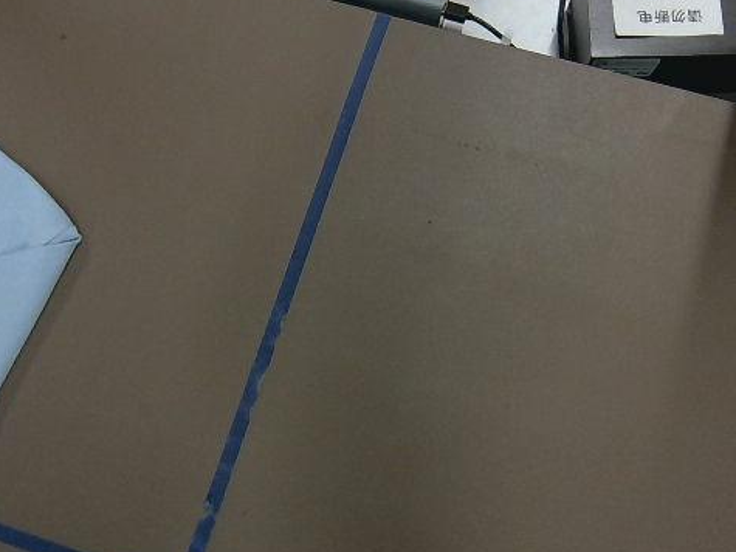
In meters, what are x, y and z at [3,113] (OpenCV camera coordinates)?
(-0.255, -0.114, 0.506)

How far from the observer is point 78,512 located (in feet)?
1.49

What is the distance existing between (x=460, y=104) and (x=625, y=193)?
0.12 meters

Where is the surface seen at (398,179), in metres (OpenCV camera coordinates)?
(0.021, -0.065, 0.477)

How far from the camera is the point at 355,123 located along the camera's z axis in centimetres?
48.6

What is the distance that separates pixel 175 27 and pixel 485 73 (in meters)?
0.22

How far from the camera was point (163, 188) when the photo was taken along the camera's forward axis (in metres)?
0.49

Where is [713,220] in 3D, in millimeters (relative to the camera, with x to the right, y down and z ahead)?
(225, -36, 458)

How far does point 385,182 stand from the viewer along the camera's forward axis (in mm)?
477

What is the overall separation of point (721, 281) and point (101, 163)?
41.8cm

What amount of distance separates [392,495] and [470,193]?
198mm

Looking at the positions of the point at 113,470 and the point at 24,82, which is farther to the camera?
the point at 24,82

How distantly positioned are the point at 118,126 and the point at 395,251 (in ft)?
0.70

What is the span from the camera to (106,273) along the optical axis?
1.578ft

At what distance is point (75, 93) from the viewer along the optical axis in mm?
505

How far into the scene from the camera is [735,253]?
1.490 feet

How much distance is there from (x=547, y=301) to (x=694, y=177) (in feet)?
0.42

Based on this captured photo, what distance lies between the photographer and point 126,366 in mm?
469

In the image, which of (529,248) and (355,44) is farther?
(355,44)

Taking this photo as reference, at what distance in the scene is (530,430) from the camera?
444 mm
